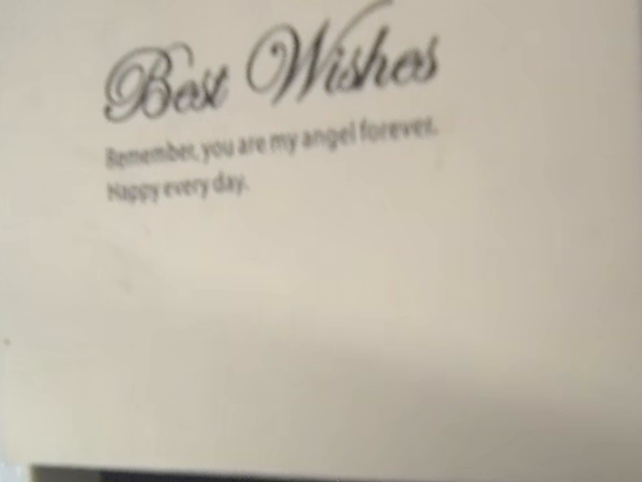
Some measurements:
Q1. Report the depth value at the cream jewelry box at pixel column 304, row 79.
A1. 7.4 centimeters.

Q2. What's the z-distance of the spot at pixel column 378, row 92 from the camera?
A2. 7.3 centimeters.

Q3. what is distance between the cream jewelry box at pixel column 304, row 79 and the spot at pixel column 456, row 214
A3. 2.2 centimeters.

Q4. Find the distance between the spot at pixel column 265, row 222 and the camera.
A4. 7.5 centimeters.

